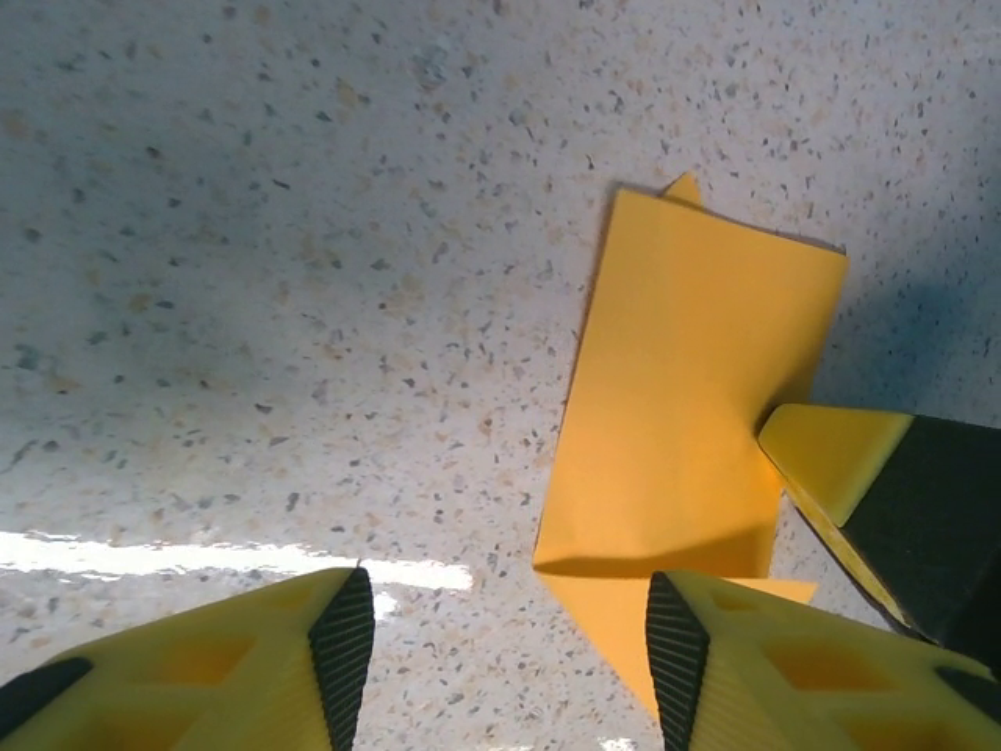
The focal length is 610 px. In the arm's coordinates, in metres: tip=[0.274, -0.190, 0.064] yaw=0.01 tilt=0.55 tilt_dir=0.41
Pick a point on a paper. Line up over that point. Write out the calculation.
Paper: at (688, 391)
Going straight down, the gripper lands at: (391, 469)
Gap right in the picture ≈ 0.089 m
Gap up in the picture ≈ 0.005 m
Picture right, in the arm's axes = (cos(yaw), sin(yaw)) = (cos(0.01), sin(0.01)) = (1.000, 0.010)
Picture up, in the arm's axes = (-sin(yaw), cos(yaw)) = (-0.010, 1.000)
Move = gap right · picture right + gap up · picture up = 0.089 · (1.000, 0.010) + 0.005 · (-0.010, 1.000) = (0.089, 0.006) m
Goal = tip + move = (0.274, -0.190) + (0.089, 0.006) = (0.363, -0.184) m
Length of the move = √(0.089² + 0.006²) = 0.089 m
Lined up to begin with (within 0.02 m)? 0.089 ≥ 0.02, so no
